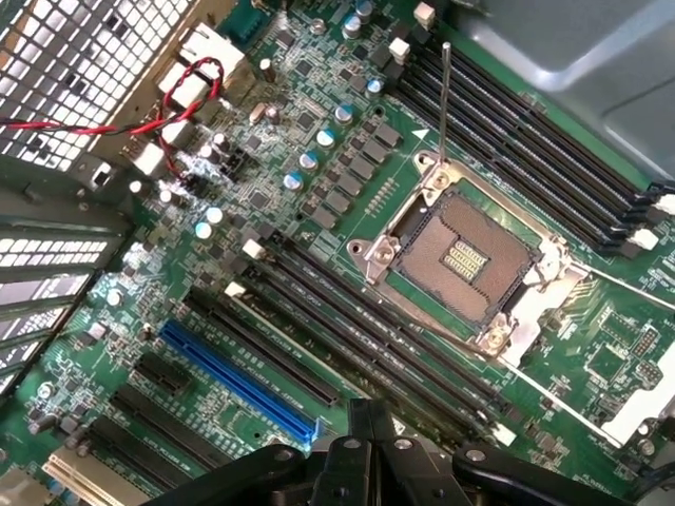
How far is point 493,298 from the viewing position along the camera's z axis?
0.209m

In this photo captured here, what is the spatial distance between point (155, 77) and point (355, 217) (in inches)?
4.33

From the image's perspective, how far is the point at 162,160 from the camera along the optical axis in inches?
7.79

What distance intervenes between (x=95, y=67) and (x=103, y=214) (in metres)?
0.070

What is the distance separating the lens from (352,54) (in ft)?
0.684

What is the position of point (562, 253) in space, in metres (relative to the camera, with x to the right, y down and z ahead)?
(0.113, -0.002, 0.207)

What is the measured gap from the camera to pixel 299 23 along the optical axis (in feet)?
0.682

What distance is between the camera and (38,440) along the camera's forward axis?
210 mm

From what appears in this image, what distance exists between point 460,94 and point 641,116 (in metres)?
0.080

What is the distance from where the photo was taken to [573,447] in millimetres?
213

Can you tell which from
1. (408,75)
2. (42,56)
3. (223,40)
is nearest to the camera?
(42,56)

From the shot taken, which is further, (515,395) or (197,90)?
(515,395)

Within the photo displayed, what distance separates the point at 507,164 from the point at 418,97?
0.056 metres

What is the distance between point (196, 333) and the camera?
211mm

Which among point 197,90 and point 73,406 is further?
point 73,406

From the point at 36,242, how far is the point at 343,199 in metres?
0.127

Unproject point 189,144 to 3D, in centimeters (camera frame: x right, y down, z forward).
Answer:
(-7.4, -5.7, 20.8)

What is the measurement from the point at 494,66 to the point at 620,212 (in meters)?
0.097

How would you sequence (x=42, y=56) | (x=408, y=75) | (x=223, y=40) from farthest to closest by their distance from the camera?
(x=408, y=75) > (x=223, y=40) > (x=42, y=56)

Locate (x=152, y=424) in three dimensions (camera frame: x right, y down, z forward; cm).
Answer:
(-9.0, 8.2, 20.2)

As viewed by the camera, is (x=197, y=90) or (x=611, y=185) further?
(x=611, y=185)

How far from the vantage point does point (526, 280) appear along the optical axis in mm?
210

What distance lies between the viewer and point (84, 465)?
7.86 inches
